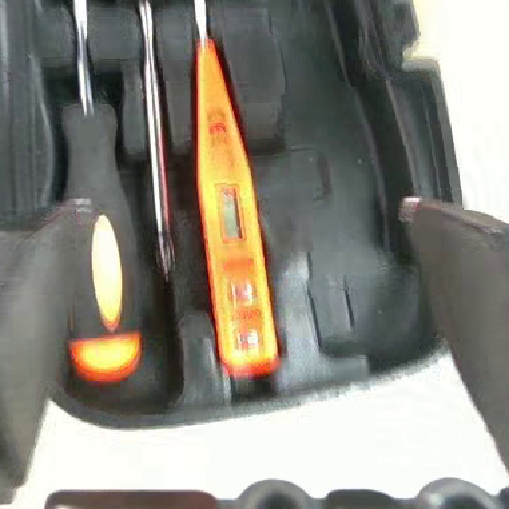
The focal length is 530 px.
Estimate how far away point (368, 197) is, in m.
0.178
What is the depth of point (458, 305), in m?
0.094
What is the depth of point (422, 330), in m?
0.165
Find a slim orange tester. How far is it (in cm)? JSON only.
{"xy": [233, 243], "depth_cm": 15.7}
